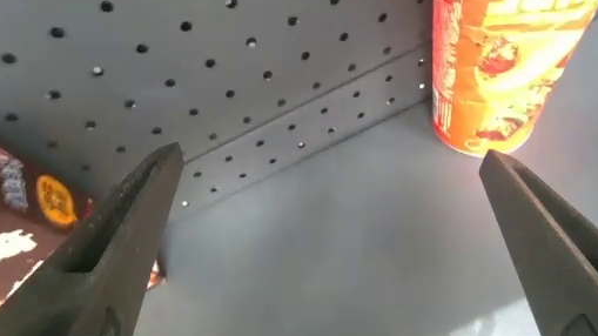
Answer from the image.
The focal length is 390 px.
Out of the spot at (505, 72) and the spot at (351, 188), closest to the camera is the spot at (505, 72).
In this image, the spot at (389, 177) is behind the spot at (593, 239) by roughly 19.1 centimeters.
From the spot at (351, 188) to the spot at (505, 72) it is 12.4 centimeters.
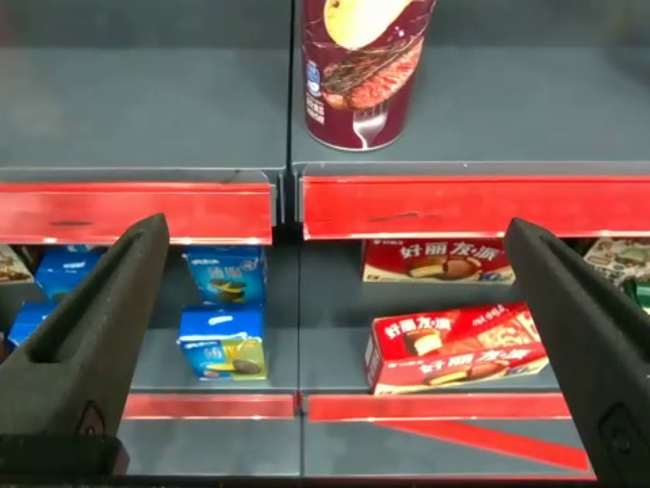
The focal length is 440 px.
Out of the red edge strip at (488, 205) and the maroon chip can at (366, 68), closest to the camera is the maroon chip can.
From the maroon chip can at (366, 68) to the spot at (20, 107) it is 22.6 centimeters.
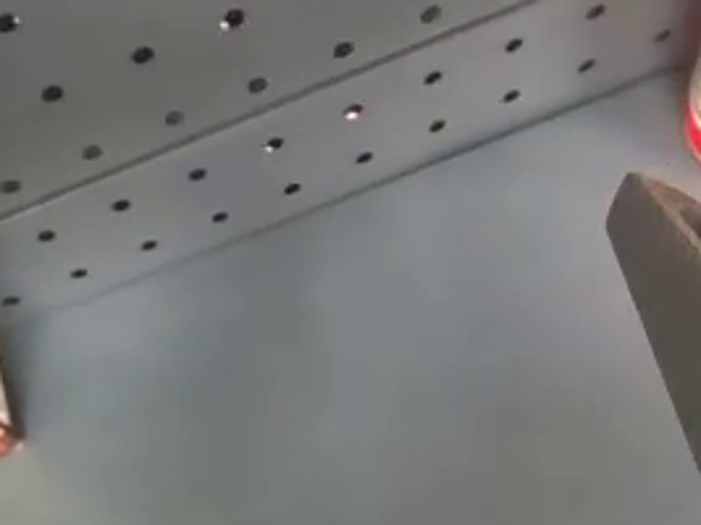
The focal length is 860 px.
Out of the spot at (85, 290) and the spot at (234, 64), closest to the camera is the spot at (234, 64).
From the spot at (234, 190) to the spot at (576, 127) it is 11.3 centimeters.
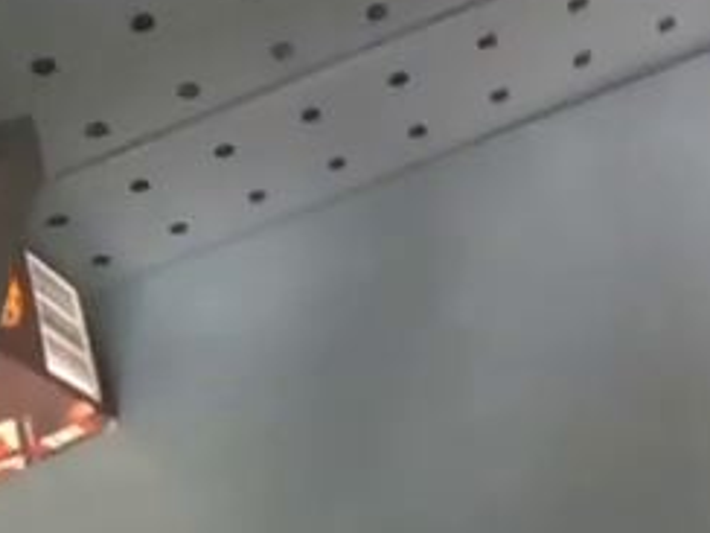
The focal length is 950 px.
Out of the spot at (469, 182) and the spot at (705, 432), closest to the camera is the spot at (705, 432).
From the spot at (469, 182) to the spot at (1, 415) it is 14.2 centimeters.
